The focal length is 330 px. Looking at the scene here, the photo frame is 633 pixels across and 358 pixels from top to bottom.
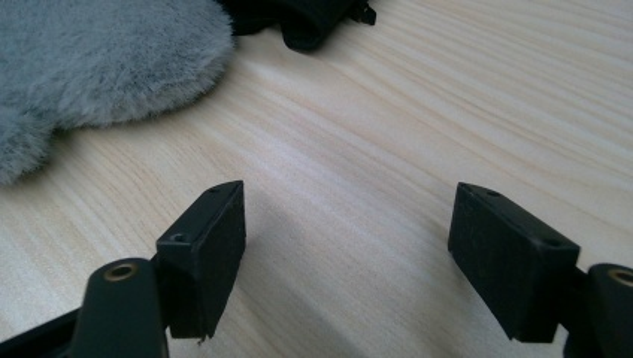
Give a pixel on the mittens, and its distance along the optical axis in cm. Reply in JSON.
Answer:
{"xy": [91, 67], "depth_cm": 11.6}

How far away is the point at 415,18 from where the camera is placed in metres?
0.169

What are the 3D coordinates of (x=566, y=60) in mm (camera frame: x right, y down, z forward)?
(119, -56, 153)

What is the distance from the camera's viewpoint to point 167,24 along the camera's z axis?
0.125m

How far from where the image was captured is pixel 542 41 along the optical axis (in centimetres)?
16.0

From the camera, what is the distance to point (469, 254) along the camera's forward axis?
0.269 feet

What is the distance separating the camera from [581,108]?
138 mm

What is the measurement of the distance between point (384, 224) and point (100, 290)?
0.273 feet

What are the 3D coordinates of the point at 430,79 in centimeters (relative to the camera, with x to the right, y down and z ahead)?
(5.2, -4.5, 14.7)

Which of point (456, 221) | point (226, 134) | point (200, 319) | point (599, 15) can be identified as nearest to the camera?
point (200, 319)

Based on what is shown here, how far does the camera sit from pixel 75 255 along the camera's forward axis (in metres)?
0.106

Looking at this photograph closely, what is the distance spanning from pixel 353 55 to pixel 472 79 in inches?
2.19

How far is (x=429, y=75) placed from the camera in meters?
0.148

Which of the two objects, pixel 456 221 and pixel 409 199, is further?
pixel 409 199

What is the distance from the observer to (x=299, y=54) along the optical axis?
155 millimetres

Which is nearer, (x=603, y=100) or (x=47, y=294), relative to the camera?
(x=47, y=294)

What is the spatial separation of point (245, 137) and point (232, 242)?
0.195ft

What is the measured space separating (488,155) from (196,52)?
123mm
